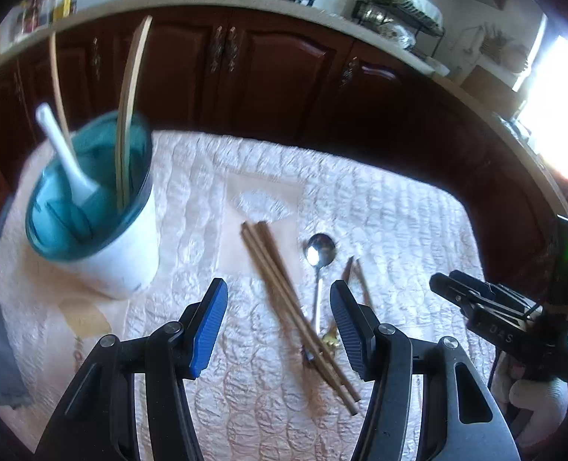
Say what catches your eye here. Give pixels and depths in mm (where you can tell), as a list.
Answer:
- white spoon [61,151]
- white cup [121,248]: 123 mm
- shiny metal spoon [320,255]: 269 mm

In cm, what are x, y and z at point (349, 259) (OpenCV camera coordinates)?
(8.6, 3.8, 29.2)

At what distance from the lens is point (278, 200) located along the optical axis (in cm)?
29.3

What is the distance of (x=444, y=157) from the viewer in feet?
2.241

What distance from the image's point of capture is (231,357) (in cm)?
18.7

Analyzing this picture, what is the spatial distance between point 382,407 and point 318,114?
878 mm

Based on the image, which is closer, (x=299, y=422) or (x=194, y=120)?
(x=299, y=422)

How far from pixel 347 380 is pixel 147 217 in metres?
0.232

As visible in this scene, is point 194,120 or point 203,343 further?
point 194,120

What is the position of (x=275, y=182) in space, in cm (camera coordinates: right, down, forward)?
(-1.1, -6.2, 29.0)

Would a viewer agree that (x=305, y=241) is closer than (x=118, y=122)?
No

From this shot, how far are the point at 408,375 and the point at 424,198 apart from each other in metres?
0.390

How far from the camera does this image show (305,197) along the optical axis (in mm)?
301

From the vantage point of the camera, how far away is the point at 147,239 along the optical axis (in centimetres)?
15.9

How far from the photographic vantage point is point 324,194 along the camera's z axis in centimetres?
30.7

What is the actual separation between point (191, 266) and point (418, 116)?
3.282 feet

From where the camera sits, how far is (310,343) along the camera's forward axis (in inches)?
8.37

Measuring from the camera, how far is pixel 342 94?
71.4 centimetres
